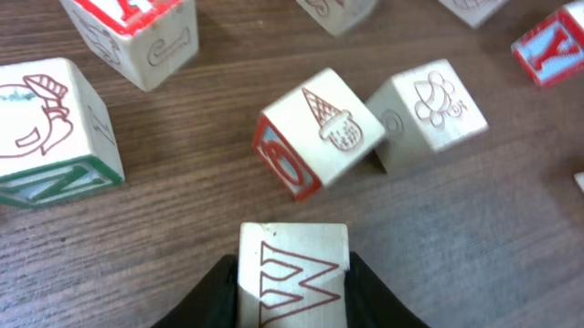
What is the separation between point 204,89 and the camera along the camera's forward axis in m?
0.128

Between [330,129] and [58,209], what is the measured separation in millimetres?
97

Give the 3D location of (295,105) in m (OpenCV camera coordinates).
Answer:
(0.001, -0.019, 0.098)

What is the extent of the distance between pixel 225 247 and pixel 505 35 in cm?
21.2

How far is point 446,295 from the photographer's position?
12.2 centimetres

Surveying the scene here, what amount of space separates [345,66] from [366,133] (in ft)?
0.206

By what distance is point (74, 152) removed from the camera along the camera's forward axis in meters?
0.080

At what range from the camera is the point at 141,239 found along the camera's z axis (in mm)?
104

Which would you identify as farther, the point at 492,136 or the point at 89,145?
the point at 492,136

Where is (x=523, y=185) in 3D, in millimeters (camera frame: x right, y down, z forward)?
(120, 11, 151)

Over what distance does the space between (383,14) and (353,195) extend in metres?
0.110

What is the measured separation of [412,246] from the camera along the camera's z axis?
0.126m

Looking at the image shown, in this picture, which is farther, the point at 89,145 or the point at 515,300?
the point at 515,300

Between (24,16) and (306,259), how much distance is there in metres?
0.147

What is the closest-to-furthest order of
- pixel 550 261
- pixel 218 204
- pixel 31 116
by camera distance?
1. pixel 31 116
2. pixel 218 204
3. pixel 550 261

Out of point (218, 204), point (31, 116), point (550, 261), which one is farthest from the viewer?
point (550, 261)

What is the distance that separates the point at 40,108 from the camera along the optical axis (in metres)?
0.081

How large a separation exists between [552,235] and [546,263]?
0.016 meters

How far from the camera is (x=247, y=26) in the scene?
144 mm

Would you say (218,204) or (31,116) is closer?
(31,116)

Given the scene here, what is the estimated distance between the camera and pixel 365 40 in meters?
0.158

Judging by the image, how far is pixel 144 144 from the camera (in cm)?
11.4

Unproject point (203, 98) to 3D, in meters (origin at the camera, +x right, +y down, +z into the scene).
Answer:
(-0.038, -0.028, 0.127)
